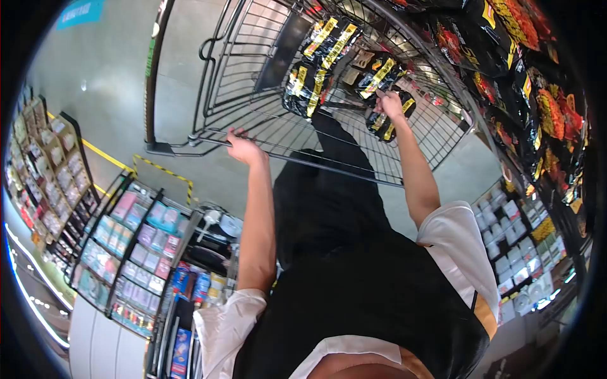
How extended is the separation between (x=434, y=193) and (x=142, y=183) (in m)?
2.531

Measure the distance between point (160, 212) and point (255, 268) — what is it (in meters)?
1.969

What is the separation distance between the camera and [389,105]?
459 mm

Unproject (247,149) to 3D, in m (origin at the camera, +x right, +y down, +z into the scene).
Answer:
(-0.124, -0.091, 0.428)

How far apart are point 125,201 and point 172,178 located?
68.7 centimetres

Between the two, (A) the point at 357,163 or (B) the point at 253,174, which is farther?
(A) the point at 357,163

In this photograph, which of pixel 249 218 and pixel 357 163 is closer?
pixel 249 218

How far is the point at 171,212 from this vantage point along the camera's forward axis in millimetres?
1757

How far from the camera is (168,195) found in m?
1.837

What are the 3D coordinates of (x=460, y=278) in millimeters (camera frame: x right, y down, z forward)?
(183, 104, 150)

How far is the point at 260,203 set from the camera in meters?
0.397

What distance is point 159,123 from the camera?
150.2 centimetres

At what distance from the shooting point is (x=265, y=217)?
390 mm

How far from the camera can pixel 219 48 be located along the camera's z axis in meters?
0.272

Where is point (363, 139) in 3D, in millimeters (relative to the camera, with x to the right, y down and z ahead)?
(428, -342, 1257)

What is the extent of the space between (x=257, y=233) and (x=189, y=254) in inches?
86.83

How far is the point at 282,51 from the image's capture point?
18.83 inches

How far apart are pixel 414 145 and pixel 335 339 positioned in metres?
0.429

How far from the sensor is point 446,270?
6.73 inches

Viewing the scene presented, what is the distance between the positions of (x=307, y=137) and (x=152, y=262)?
70.54 inches
